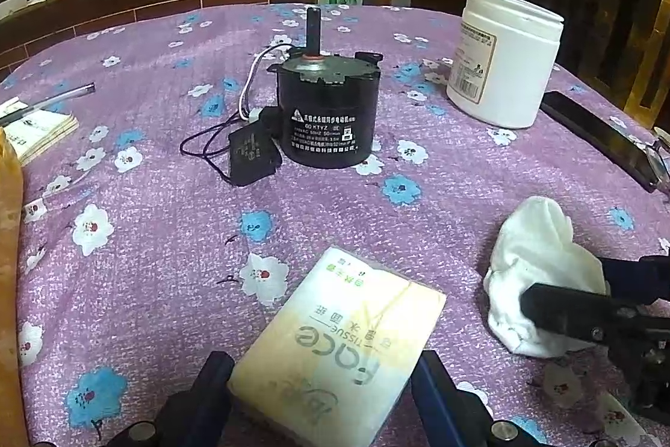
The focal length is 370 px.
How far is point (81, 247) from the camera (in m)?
0.155
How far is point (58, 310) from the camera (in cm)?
13.4
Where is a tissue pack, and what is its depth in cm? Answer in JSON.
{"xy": [341, 349], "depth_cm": 10.9}
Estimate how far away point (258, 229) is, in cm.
17.5
